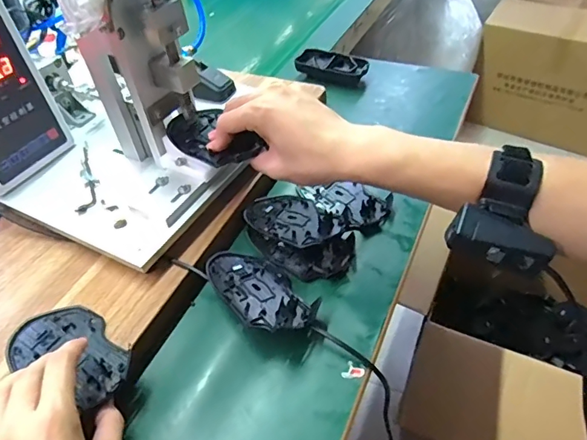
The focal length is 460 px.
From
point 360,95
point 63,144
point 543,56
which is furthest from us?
point 543,56

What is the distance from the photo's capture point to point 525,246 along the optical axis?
1.067 feet

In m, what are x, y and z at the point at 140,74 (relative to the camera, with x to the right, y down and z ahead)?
(-0.144, -0.137, 0.432)

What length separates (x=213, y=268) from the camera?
16.99 inches

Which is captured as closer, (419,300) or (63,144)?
(63,144)

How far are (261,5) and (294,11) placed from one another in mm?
107

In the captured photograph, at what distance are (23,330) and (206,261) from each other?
0.542ft

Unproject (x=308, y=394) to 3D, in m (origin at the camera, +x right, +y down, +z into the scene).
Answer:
(0.012, 0.142, 0.372)

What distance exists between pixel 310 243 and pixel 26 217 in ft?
0.971

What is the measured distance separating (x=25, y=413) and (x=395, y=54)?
4.951 ft

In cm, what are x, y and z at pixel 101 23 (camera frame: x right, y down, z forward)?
(-16.0, -16.4, 38.2)

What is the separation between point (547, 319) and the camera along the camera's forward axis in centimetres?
108.4

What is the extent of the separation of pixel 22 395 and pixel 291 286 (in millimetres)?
230

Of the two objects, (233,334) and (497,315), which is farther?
(497,315)

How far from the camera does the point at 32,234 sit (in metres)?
0.477

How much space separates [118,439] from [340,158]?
0.870 feet

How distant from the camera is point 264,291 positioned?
16.56 inches

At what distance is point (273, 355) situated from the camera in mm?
398

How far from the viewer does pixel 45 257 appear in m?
0.458

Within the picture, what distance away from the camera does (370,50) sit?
5.061 feet

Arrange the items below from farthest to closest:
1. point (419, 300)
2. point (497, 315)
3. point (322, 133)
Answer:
point (497, 315) → point (419, 300) → point (322, 133)

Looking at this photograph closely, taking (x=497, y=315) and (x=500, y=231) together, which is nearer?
(x=500, y=231)

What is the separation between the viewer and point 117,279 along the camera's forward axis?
1.416 feet
